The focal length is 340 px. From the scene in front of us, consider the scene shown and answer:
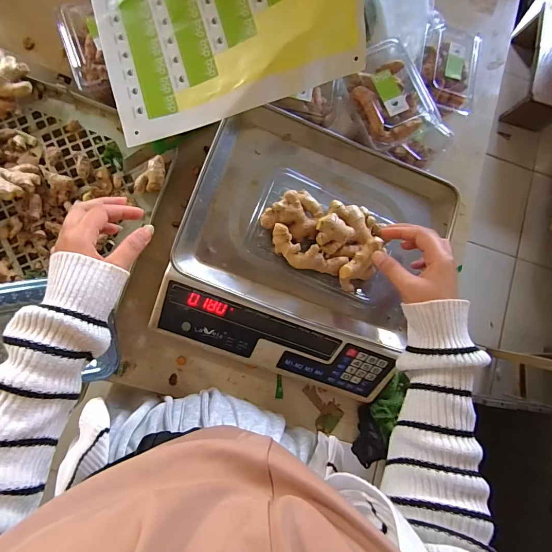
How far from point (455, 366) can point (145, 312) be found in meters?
0.39

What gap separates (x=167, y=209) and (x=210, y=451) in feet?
1.14

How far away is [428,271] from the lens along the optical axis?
13.96 inches

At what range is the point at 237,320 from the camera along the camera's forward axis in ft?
1.47

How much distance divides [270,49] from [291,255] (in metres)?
0.25

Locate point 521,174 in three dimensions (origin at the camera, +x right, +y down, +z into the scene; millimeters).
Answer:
(1034, -429, 1473)

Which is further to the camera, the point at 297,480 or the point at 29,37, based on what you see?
the point at 29,37

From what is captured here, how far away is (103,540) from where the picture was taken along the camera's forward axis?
0.16 meters

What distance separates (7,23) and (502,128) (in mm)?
1726

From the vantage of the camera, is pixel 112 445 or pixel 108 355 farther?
pixel 108 355

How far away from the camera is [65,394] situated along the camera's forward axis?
0.28 metres

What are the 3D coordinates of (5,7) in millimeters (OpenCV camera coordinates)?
(-396, -392, 488)

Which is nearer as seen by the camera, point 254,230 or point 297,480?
point 297,480

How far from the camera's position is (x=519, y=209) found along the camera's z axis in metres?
1.45

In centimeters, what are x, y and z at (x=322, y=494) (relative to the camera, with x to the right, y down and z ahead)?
(3.0, 14.2, 21.9)

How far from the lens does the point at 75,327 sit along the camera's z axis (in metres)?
0.27

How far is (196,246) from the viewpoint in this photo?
40.4cm

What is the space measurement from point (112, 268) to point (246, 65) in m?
0.29

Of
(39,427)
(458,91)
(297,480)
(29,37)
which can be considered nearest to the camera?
(297,480)

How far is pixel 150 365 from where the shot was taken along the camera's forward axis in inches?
18.69

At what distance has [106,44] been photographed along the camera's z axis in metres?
0.42

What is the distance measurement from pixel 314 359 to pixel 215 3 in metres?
0.47

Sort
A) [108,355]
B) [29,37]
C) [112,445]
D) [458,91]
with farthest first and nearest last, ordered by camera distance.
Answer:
[458,91] > [29,37] > [108,355] > [112,445]
